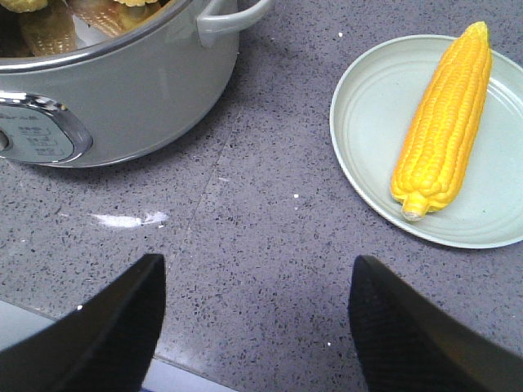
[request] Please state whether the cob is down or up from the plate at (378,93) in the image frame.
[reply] down
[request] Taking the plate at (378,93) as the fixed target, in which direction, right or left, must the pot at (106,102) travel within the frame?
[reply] right
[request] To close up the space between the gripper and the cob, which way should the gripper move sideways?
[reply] right
